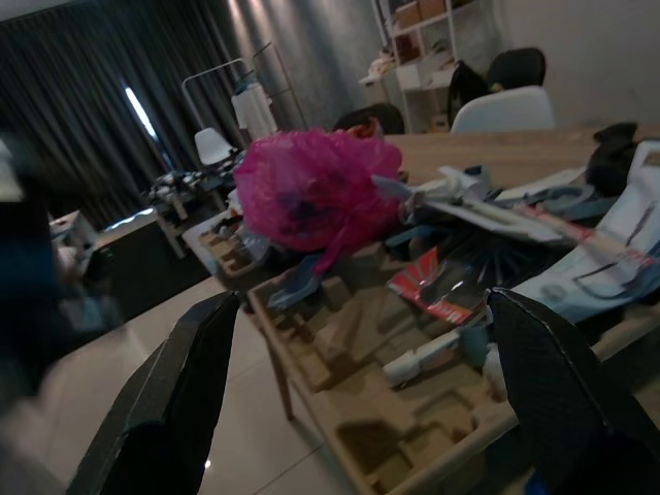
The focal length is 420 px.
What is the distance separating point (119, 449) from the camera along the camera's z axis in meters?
0.06

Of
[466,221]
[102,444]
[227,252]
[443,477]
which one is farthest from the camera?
[227,252]

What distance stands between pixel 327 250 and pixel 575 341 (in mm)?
387

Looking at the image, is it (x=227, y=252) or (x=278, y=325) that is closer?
(x=278, y=325)

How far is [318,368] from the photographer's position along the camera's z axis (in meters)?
0.34

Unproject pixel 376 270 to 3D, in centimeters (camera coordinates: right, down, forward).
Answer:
(5.0, 3.3, 44.6)

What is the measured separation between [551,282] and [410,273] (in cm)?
12.9

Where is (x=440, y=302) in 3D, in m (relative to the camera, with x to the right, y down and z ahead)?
(0.091, 0.052, 0.342)

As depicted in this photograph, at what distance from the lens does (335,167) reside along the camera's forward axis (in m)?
0.47

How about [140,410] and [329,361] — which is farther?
[329,361]

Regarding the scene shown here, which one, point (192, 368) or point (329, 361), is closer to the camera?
point (192, 368)

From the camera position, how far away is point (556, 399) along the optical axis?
0.08 meters

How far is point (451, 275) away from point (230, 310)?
0.29 meters

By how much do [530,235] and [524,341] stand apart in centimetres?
26.0

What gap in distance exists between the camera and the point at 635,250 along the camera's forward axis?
0.867 ft

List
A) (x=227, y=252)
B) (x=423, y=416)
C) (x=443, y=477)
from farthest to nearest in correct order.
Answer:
(x=227, y=252)
(x=423, y=416)
(x=443, y=477)

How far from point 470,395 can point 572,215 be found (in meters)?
0.18

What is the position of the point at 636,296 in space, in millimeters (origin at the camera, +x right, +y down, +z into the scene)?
(194, 36, 259)

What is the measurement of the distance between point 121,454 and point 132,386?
13 millimetres

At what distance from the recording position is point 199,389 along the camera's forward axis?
0.08m

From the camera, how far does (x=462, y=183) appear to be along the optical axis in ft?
1.38

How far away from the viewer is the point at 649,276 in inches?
10.36

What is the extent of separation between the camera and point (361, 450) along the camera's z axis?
263 mm
